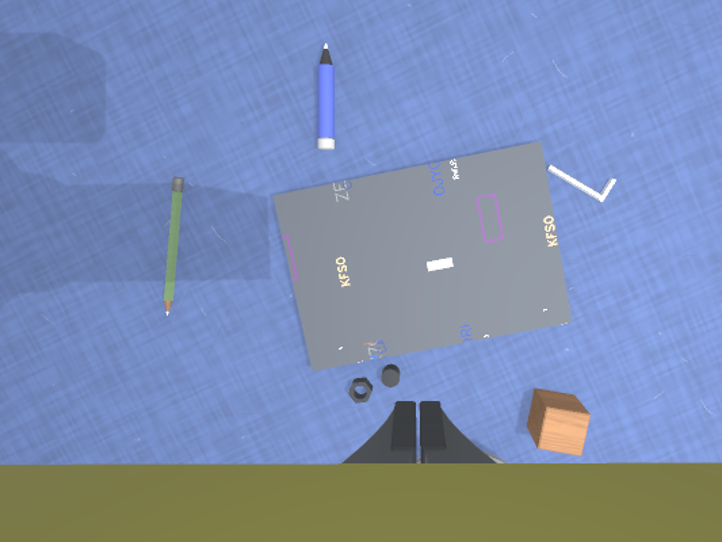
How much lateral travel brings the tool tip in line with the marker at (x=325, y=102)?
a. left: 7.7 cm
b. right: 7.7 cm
a.
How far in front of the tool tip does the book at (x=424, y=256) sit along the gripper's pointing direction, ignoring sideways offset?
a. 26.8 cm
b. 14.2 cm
a.
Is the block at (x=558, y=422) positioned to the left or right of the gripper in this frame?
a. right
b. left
a.
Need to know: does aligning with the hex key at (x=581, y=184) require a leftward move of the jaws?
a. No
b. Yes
a.
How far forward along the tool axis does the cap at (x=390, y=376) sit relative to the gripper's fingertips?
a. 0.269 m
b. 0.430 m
a.
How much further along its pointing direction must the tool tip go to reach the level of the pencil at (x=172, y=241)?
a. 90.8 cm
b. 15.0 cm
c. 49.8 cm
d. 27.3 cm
d.
